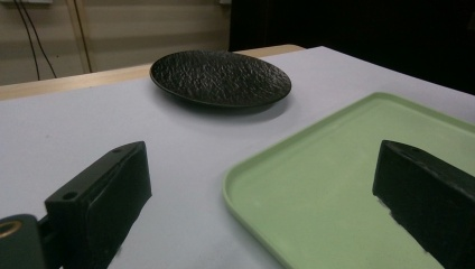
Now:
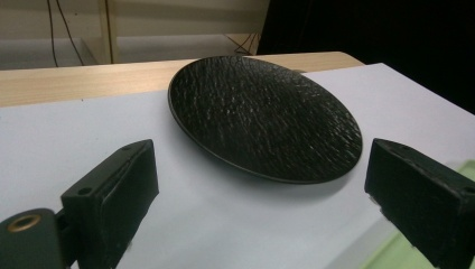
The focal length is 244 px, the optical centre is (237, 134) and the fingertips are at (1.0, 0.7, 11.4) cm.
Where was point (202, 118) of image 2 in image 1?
[176, 85]
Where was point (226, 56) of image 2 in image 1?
[190, 51]
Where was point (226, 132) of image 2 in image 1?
[194, 92]
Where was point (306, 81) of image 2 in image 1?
[252, 59]
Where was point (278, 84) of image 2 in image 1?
[231, 64]
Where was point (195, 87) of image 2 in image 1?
[169, 70]
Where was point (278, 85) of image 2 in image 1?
[231, 65]
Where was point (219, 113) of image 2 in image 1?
[188, 83]
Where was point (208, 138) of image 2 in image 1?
[181, 93]
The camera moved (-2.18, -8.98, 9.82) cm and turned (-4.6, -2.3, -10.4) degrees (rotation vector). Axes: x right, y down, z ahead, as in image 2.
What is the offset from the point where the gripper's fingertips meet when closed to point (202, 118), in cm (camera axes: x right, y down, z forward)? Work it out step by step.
In image 1: (176, 85)
Lens distortion: small
Corrected for the turn = (176, 85) rotated by (4.6, 2.3, 10.4) degrees = (197, 55)
Disparity in y = 55 - 118 = -63 px
Pixels from centre = 55 - 134 = -79 px
Depth = (focal length * move down - pixels from centre * move ahead) / disparity = (244 * (-8.98) - (-79) * 9.82) / (-63) = (-2191.12 - (-775.78)) / (-63) = -1415.34 / (-63) = 22.5 cm
Right of the camera = (x - centre x) * depth / focal length = (202 - 237) * 22.5 / 244 = -3.2 cm
Down from the camera = (y - centre y) * depth / focal length = (118 - 134) * 22.5 / 244 = -1.5 cm
Offset = (right, down, depth) - fingertips = (-3.2, -1.5, 22.5) - (1.0, 0.7, 11.4) = (-4.2, -2.2, 11.1) cm
Between the fingers? no
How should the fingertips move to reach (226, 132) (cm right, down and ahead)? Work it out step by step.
In image 1: (194, 92)
Lens distortion: small
Corrected for the turn = (194, 92) rotated by (4.6, 2.3, 10.4) degrees = (213, 66)
Disparity in y = 66 - 132 = -66 px
Pixels from centre = 66 - 134 = -68 px
Depth = (focal length * move down - pixels from centre * move ahead) / disparity = (244 * (-8.98) - (-68) * 9.82) / (-66) = (-2191.12 - (-667.76)) / (-66) = -1523.36 / (-66) = 23.1 cm
Right of the camera = (x - centre x) * depth / focal length = (226 - 237) * 23.1 / 244 = -1.0 cm
Down from the camera = (y - centre y) * depth / focal length = (132 - 134) * 23.1 / 244 = -0.2 cm
Offset = (right, down, depth) - fingertips = (-1.0, -0.2, 23.1) - (1.0, 0.7, 11.4) = (-2.0, -0.9, 11.7) cm
Between the fingers? no
